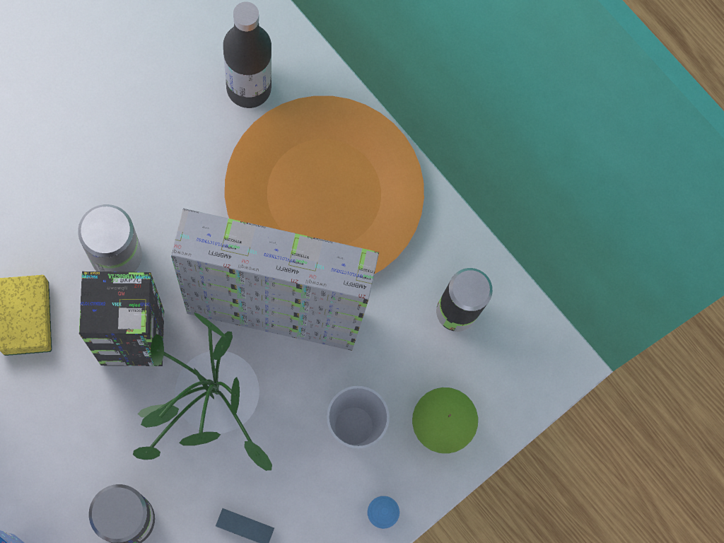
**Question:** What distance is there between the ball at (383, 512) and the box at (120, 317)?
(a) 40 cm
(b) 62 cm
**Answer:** (a)

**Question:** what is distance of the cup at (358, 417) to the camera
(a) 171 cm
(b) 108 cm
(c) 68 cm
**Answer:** (a)

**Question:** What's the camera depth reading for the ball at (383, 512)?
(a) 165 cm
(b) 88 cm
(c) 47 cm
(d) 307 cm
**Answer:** (a)

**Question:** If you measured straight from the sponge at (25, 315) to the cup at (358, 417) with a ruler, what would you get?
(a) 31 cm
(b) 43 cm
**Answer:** (b)

